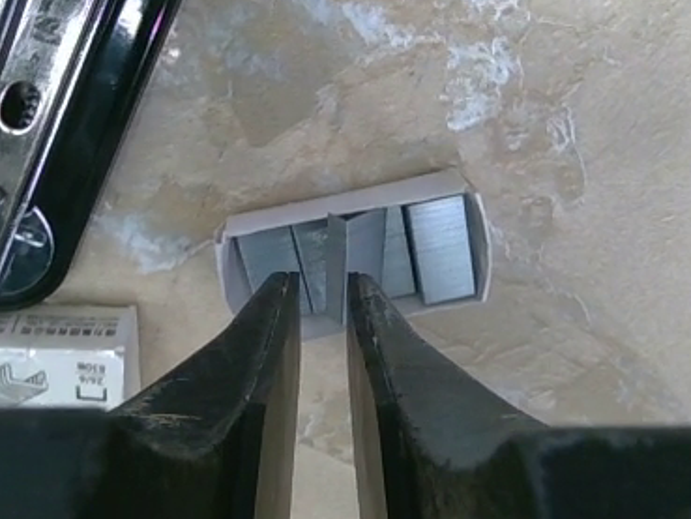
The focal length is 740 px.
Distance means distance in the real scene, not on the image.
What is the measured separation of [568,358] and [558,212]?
45 mm

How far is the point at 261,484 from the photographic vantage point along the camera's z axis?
0.08 meters

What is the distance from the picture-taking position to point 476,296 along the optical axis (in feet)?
0.57

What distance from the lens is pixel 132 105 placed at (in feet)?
0.48

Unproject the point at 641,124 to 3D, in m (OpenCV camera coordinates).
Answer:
(0.067, -0.031, 0.167)

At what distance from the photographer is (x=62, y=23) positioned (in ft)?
0.39

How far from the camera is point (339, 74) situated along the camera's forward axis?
154 mm

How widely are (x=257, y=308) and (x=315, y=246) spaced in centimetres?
4.7

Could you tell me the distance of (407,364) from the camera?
0.318 feet

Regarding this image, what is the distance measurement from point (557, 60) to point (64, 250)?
114 millimetres

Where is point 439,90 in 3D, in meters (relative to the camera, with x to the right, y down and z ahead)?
(0.020, -0.037, 0.158)

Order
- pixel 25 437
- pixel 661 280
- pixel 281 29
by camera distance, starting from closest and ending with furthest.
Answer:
pixel 25 437 < pixel 281 29 < pixel 661 280

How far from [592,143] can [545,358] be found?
61 millimetres

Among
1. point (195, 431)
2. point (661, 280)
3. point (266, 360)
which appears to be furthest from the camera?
point (661, 280)

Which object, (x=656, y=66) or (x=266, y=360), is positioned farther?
(x=656, y=66)

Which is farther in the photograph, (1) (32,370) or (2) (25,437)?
(1) (32,370)

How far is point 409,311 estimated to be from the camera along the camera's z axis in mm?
178

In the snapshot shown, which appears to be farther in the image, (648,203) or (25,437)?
(648,203)

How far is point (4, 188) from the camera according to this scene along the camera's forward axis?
128mm

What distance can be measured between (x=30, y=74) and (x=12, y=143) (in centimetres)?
1.3

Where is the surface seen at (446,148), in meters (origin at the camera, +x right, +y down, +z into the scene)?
(0.023, -0.025, 0.165)

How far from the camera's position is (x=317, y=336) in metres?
0.18

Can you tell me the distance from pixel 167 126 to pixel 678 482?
5.49 inches
